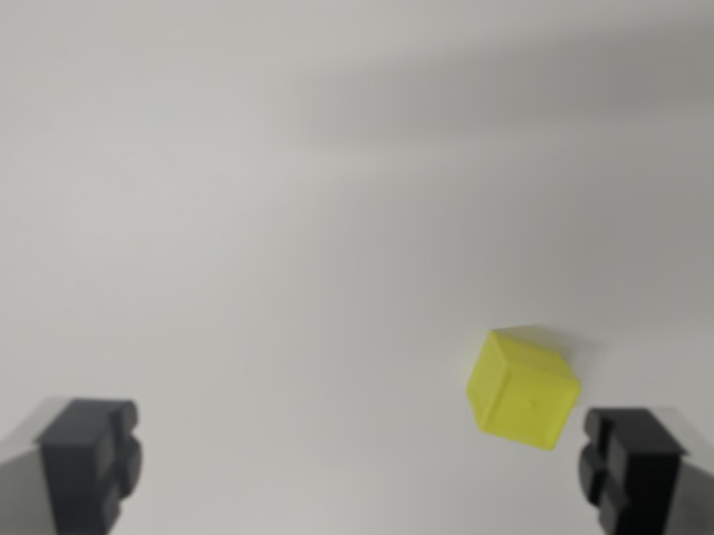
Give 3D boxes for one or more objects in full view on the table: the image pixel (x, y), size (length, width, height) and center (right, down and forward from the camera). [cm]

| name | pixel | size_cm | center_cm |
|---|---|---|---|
| yellow cube | [522, 391] | [5.8, 5.8, 5.4] | [11.4, 8.4, 40.1] |

